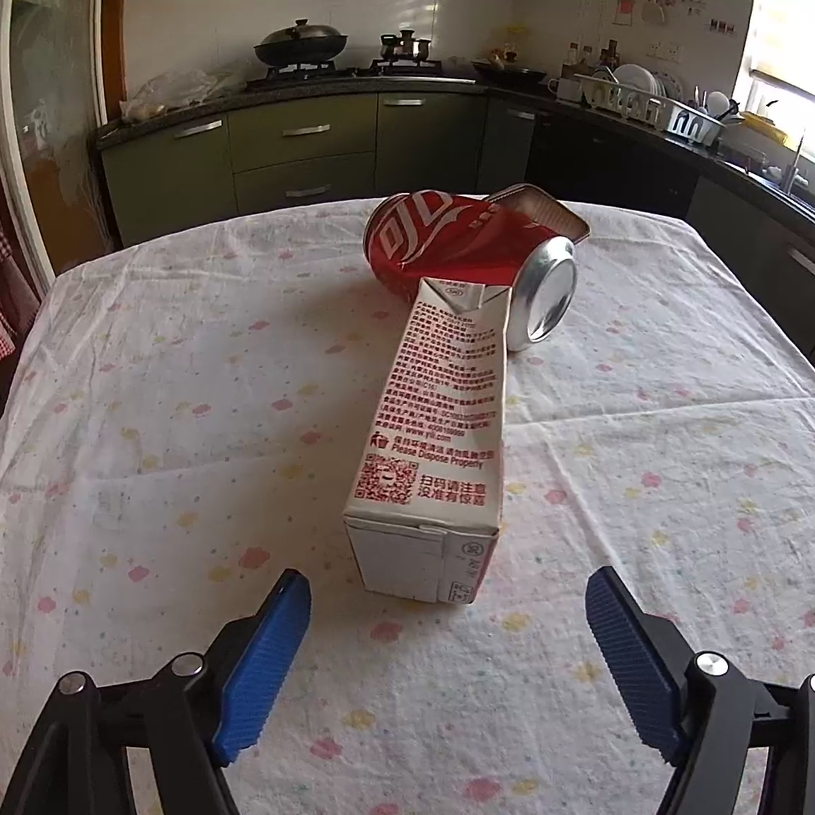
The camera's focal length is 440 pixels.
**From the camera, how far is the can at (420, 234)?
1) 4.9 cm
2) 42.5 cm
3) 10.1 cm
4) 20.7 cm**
4

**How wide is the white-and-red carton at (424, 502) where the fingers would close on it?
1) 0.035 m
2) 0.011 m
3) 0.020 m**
1

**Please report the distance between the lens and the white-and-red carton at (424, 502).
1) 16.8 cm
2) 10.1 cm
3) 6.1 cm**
2

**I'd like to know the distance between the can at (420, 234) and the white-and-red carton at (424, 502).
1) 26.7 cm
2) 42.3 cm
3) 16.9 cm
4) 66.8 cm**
3

